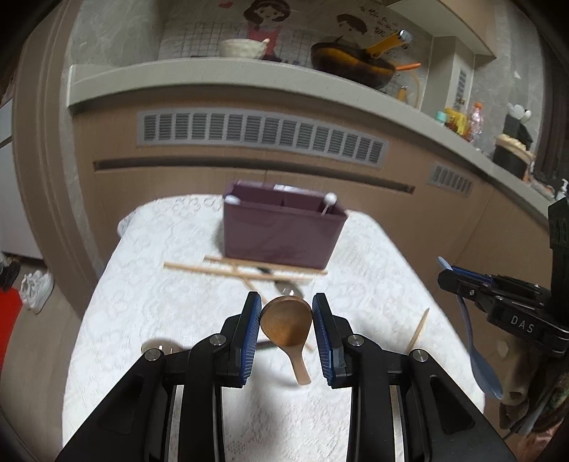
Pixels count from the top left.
The surface at 270,278 is at a depth of 0.336 metres.
Between the surface at 448,111 and the surface at 394,137, the one closer to the camera is the surface at 394,137.
The vector from the surface at 217,370 to the surface at 171,262 has a length of 0.302 metres.
Of the surface at 217,370 and the surface at 288,62, the one in front from the camera's view is the surface at 217,370.
The estimated depth of the surface at 119,347 from the camera is 0.186 metres.
The distance from the camera to the surface at 171,262 is 0.321 metres.
The 3D distance between the surface at 119,347 and the surface at 394,137 comes to 0.681 metres.
